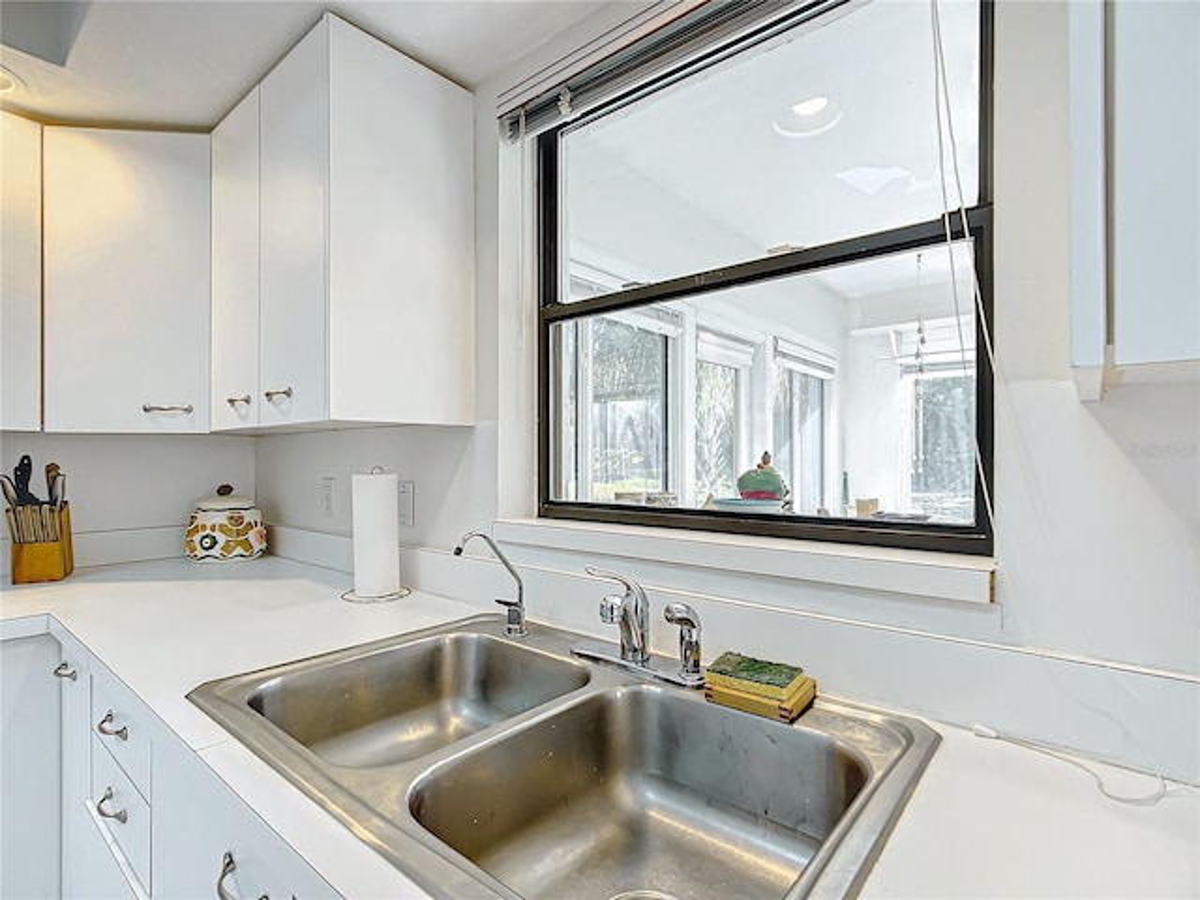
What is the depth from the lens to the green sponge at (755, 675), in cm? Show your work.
Opposite edges: (709, 664), (798, 686)
Real size across the view ≈ 13.6 cm
Size in the image = sqrt((798 - 709)^2 + (686 - 664)^2) = 92 px
Focal length ≈ 640 px
Distance = focal length * real size / size in the image = 640 * 13.6 / 92 = 94.6 cm
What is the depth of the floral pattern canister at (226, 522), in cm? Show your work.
Opposite edges: (184, 534), (267, 533)
Real size across the view ≈ 28.0 cm
Size in the image = sqrt((267 - 184)^2 + (534 - 533)^2) = 83 px
Distance = focal length * real size / size in the image = 640 * 28.0 / 83 = 215.9 cm
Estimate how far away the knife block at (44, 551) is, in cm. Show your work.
Opposite edges: (36, 507), (36, 583)
Real size across the view ≈ 21.5 cm
Size in the image = 583 - 507 = 76 px
Distance = focal length * real size / size in the image = 640 * 21.5 / 76 = 181.1 cm
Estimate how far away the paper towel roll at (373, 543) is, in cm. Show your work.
Opposite edges: (375, 473), (377, 598)
Real size across the view ≈ 31.2 cm
Size in the image = sqrt((377 - 375)^2 + (598 - 473)^2) = 125 px
Distance = focal length * real size / size in the image = 640 * 31.2 / 125 = 159.7 cm
